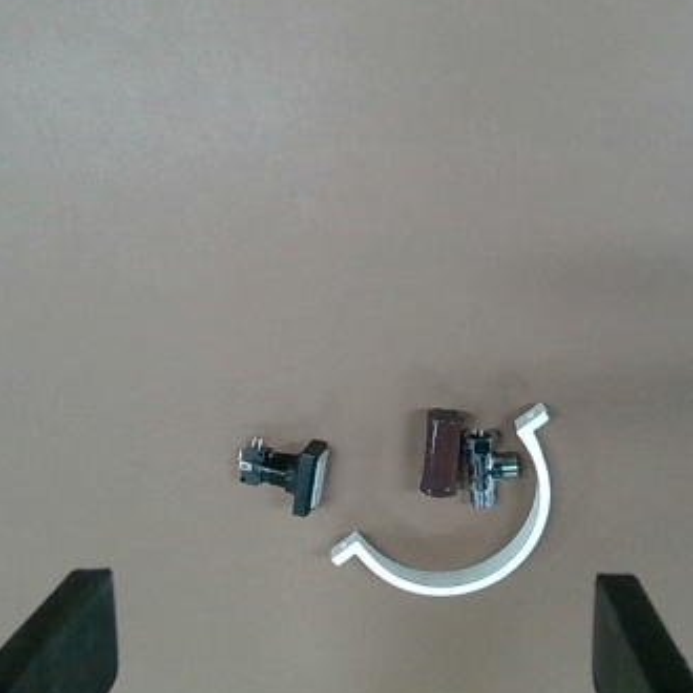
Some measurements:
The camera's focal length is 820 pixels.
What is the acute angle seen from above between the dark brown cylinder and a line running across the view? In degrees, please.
87
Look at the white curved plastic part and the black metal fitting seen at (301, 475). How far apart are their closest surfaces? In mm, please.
37
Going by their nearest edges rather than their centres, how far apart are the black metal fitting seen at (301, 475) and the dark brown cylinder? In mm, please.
71
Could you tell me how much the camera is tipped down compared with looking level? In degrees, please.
77
